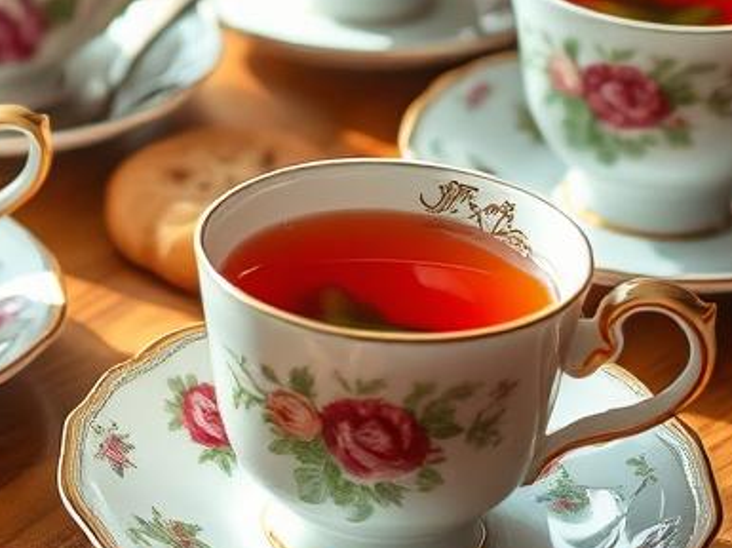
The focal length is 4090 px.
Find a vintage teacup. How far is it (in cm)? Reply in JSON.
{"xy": [415, 396], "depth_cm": 87.5}
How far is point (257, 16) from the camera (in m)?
1.16
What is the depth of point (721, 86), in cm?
101.7
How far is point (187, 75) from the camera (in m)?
1.13
